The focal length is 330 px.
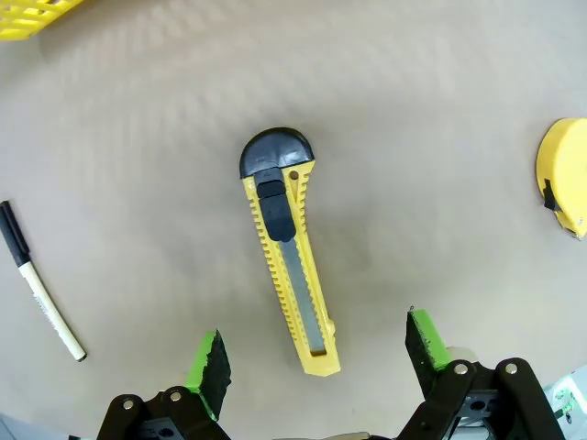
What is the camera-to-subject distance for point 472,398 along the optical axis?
0.082m

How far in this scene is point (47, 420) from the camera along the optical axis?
257 mm

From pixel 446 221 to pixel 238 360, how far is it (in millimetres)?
153

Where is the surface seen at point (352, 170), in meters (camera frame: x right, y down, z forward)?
(0.031, -0.026, 0.164)

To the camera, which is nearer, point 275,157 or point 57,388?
point 275,157

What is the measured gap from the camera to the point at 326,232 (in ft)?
0.571

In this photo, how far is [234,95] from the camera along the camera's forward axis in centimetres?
15.8

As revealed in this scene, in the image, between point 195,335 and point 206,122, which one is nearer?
point 206,122

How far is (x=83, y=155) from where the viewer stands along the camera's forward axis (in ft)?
0.561

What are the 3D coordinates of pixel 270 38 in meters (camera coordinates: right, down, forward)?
(-0.011, -0.092, 0.149)

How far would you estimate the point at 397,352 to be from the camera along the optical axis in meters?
0.192

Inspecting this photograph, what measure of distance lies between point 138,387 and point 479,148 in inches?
11.17

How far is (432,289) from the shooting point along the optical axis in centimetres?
17.9

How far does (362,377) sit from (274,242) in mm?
112

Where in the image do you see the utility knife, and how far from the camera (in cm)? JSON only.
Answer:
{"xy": [289, 267], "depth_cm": 16.9}

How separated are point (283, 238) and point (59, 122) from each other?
159 mm

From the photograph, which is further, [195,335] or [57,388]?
[57,388]

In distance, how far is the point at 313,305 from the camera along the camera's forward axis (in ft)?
0.577
